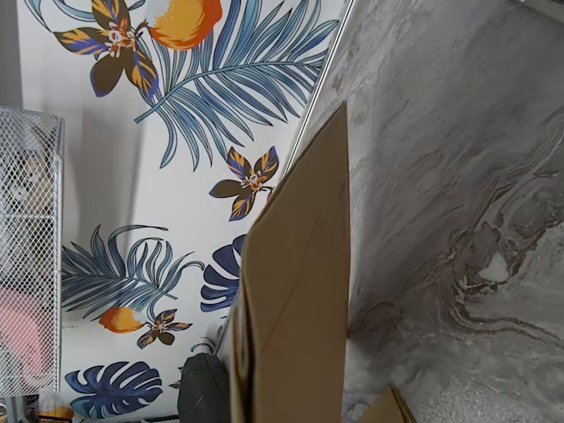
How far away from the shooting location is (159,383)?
33.91 inches

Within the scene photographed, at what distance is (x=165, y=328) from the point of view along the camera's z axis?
758 mm

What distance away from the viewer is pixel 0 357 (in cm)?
47.9

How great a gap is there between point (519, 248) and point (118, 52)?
17.48 inches

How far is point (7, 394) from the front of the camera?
20.08 inches

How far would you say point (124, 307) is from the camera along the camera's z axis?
0.684 m

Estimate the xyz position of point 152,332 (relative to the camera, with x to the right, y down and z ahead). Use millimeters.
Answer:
(-273, 236, 751)

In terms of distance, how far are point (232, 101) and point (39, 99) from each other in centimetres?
24.2

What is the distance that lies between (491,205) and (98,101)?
17.28 inches

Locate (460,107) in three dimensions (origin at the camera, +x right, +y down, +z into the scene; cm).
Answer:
(14.4, -7.8, 34.2)

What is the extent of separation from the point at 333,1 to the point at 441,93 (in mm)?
238

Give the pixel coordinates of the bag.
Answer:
(295, 302)

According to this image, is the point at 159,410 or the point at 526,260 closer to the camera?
the point at 526,260

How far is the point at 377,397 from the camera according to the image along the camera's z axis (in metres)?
0.378

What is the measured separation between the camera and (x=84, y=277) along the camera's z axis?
2.010ft

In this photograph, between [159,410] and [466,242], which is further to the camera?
[159,410]

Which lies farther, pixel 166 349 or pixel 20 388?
pixel 166 349

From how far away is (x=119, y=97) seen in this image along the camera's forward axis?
479mm
